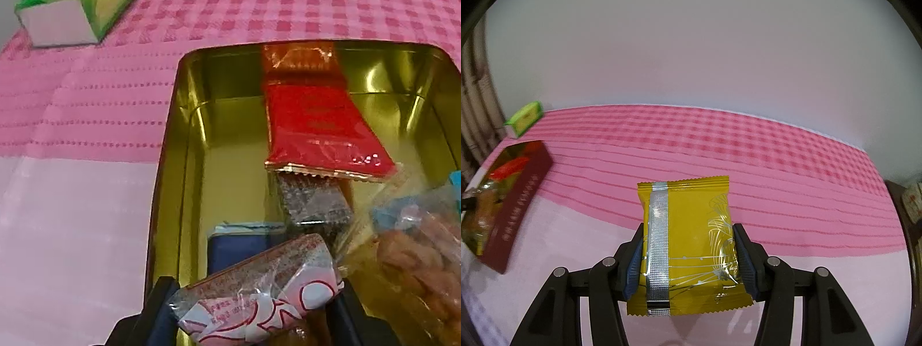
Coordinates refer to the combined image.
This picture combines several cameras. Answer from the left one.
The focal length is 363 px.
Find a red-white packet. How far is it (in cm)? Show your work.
Location: (259, 302)
Endpoints: (185, 332), (333, 263)
Span in the image = √((333 − 185)² + (332 − 263)²) = 163 px
Actual span ≈ 4.7 cm
Depth = focal length × actual span / span in the image = 363 × 4.7 / 163 = 10.5 cm
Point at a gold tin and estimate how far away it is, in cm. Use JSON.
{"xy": [165, 204], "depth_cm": 16.0}
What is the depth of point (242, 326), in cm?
9.7
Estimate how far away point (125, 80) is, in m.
0.274
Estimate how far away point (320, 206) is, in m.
0.143
